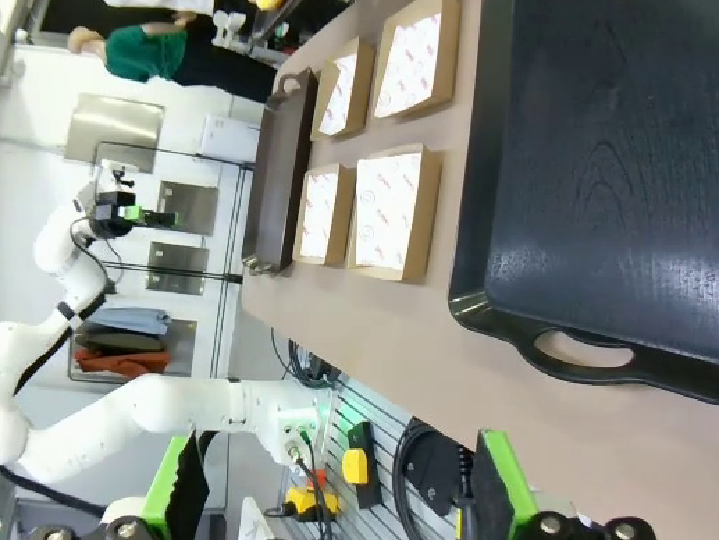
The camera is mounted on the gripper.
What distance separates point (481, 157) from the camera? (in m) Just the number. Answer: 0.436
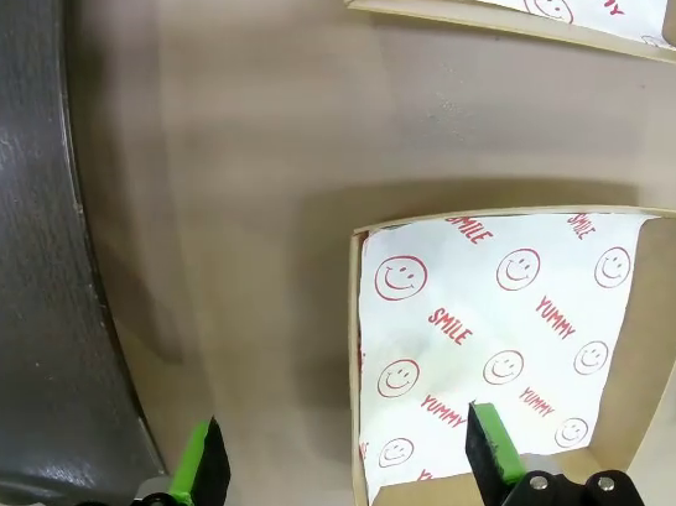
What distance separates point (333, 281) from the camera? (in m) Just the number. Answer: 0.157
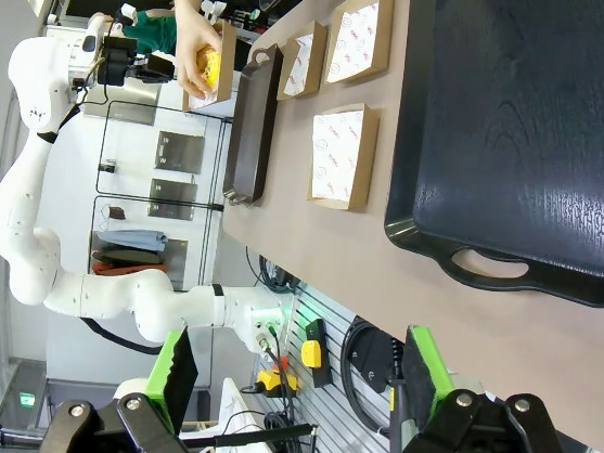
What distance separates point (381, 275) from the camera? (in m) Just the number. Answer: 0.475
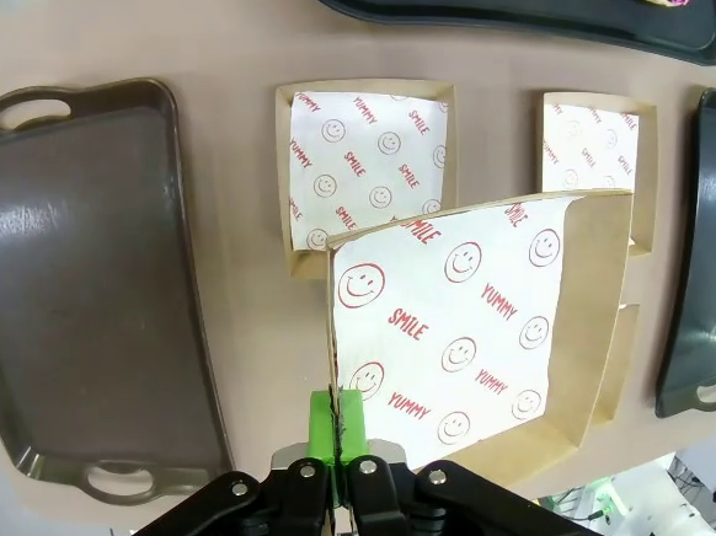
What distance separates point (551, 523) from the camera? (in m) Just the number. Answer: 0.081
